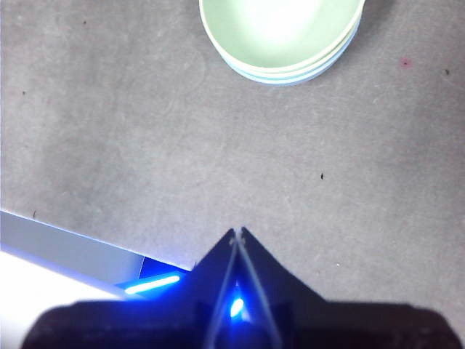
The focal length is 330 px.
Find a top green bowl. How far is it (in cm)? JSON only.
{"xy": [262, 35], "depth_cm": 35.2}
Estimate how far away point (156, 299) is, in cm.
7.9
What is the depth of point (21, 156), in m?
0.420
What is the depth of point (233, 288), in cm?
11.4
